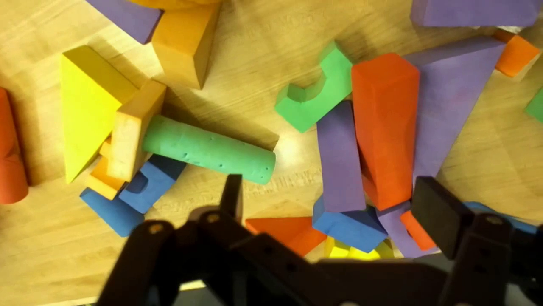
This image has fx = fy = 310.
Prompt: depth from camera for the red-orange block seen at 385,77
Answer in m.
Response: about 0.222 metres

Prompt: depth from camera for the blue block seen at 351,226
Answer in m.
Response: about 0.333 metres

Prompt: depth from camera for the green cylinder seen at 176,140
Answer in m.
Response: about 0.298 metres

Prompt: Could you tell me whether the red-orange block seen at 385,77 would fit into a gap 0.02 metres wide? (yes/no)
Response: no

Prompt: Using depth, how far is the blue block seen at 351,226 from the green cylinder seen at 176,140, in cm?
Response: about 20.2 centimetres

